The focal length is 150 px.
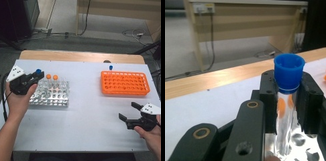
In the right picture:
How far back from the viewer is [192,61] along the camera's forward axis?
1.888m

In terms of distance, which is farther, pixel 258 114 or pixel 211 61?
pixel 211 61

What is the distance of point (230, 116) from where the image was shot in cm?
30.0

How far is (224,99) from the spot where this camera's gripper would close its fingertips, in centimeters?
24.7

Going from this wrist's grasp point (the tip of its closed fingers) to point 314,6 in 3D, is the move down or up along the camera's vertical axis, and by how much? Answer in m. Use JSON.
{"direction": "up", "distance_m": 0.690}

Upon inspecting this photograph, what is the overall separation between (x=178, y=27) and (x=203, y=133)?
328.4cm

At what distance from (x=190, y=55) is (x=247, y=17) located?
92.5 cm

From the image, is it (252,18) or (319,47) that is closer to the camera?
(319,47)

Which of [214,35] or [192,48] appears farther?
[192,48]

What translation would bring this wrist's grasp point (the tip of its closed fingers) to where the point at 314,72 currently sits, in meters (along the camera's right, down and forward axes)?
(0.192, -0.029, 0.331)

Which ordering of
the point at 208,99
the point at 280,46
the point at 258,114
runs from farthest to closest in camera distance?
the point at 280,46 → the point at 208,99 → the point at 258,114

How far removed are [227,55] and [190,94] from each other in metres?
1.728

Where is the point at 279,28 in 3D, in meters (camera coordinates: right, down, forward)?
(0.431, -0.648, 1.769)

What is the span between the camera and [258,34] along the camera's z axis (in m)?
1.718

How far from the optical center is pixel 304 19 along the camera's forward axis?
5.725 ft

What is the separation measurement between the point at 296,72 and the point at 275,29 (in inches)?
71.69

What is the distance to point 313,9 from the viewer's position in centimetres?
128.6

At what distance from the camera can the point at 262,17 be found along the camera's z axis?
63.09 inches

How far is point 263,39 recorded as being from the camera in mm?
2589

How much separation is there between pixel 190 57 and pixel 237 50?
61.4cm

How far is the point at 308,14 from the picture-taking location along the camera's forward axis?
1.356 m

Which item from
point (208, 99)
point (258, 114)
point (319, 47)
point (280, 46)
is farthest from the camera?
point (280, 46)

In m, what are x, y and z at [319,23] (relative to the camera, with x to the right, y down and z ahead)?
(0.717, -0.559, 1.315)

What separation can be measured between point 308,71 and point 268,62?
147mm

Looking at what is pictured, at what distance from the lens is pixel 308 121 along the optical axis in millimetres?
82

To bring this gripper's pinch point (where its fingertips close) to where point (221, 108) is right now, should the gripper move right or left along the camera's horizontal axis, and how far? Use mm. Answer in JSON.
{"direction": "left", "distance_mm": 77}

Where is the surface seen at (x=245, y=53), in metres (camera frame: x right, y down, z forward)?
(0.003, -0.372, 2.080)
